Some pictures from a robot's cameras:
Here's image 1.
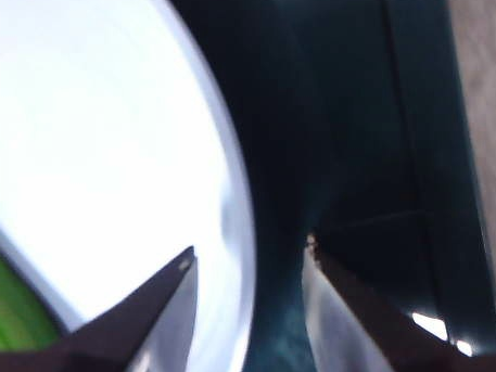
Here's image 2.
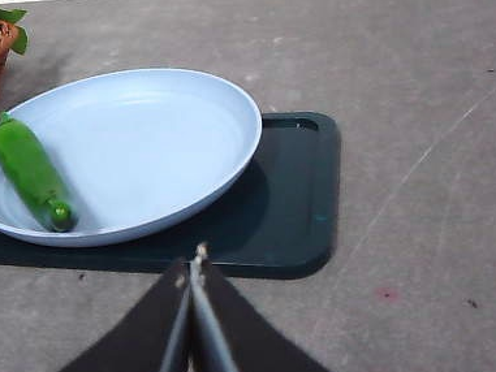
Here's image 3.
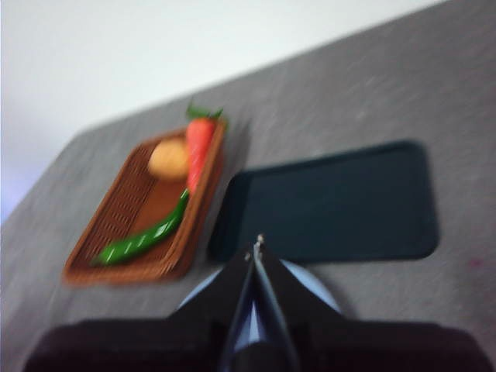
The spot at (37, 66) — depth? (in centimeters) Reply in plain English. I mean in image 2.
The camera's distance to the spot at (37, 66) comes out to 57cm.
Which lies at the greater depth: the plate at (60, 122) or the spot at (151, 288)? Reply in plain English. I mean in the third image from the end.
Between the plate at (60, 122) and the spot at (151, 288), the object deeper in the scene is the plate at (60, 122).
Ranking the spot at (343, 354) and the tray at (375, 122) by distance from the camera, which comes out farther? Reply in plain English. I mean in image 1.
Checking the spot at (343, 354) against the tray at (375, 122), the farther from the camera turns out to be the tray at (375, 122).
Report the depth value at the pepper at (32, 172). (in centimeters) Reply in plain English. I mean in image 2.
Relative to the camera, the pepper at (32, 172) sits at a depth of 34cm.
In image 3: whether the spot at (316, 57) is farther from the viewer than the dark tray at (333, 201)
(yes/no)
Yes.
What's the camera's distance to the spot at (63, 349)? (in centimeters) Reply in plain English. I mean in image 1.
Relative to the camera, the spot at (63, 349) sits at a depth of 8cm.
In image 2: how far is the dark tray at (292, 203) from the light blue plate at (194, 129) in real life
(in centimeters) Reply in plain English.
The straight-line distance between the light blue plate at (194, 129) and the dark tray at (292, 203) is 11cm.
